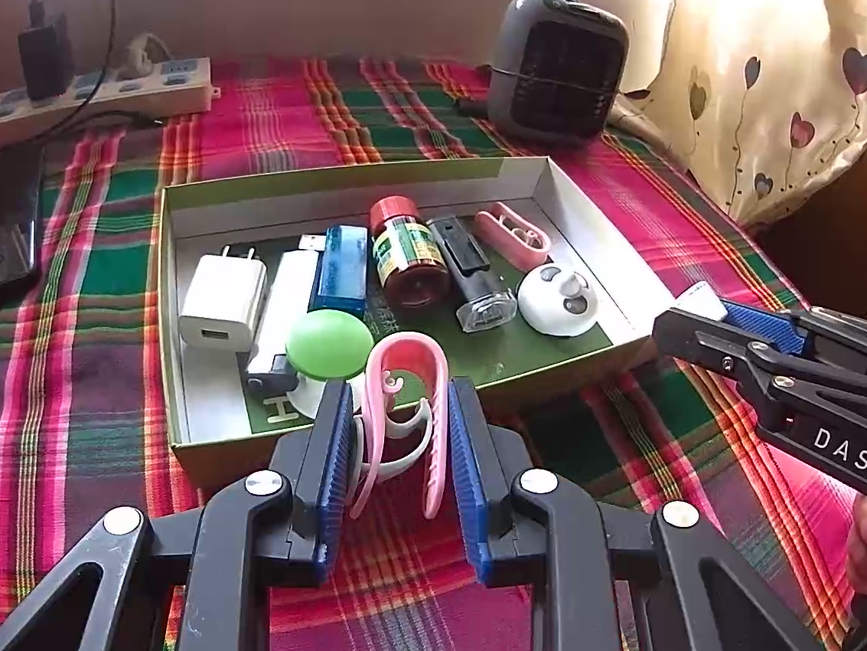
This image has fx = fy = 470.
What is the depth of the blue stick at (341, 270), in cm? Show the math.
True size ≈ 2.2 cm
Opposite edges: (319, 267), (365, 274)
Size in the image = √((365 − 319)² + (274 − 267)²) = 47 px
Distance from the camera = focal length × true size / size in the image = 470 × 2.2 / 47 = 22.0 cm
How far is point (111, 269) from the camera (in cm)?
22.0
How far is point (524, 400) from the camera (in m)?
0.190
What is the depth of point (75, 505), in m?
0.134
